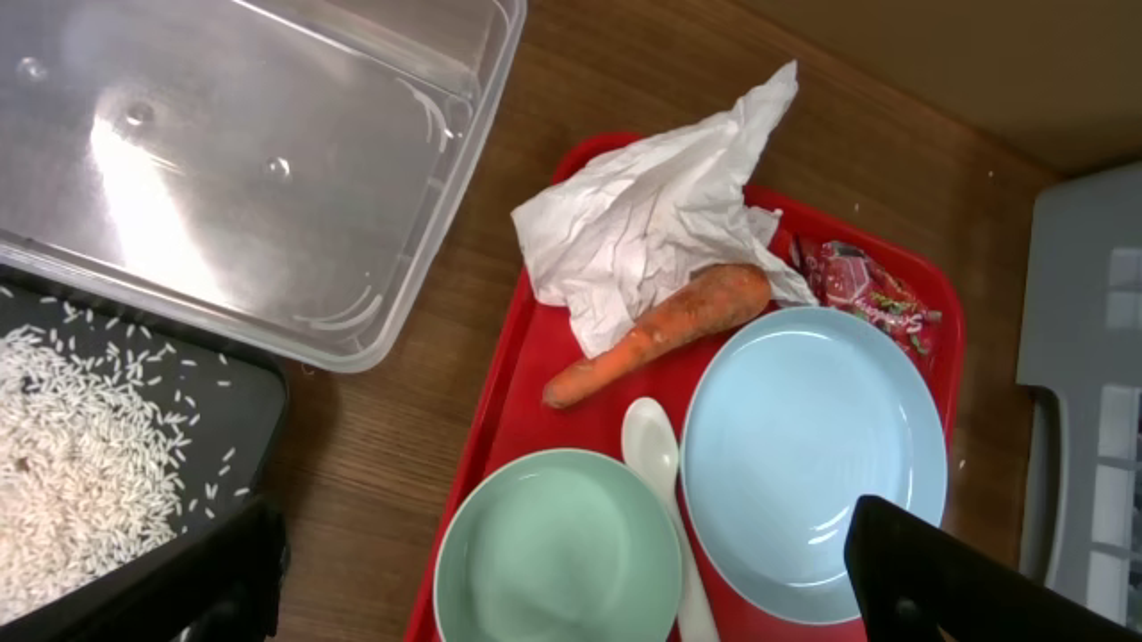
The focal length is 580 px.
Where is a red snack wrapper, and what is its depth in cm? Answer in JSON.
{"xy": [871, 284], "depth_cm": 38.5}
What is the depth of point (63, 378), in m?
0.268
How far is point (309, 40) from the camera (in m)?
0.319
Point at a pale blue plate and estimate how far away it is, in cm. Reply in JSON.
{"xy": [812, 459], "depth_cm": 36.2}
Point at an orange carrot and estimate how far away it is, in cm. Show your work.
Location: (664, 329)
Endpoints: (553, 376), (766, 277)
Size in pixels = √((766 − 553)² + (376 − 277)²) = 235 px
Physical size ≈ 13.4 cm
Distance = focal length × physical size ÷ size in pixels = 580 × 13.4 ÷ 235 = 33.1 cm
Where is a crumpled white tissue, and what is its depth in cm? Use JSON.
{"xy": [652, 204], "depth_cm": 32.7}
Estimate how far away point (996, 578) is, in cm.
6.6
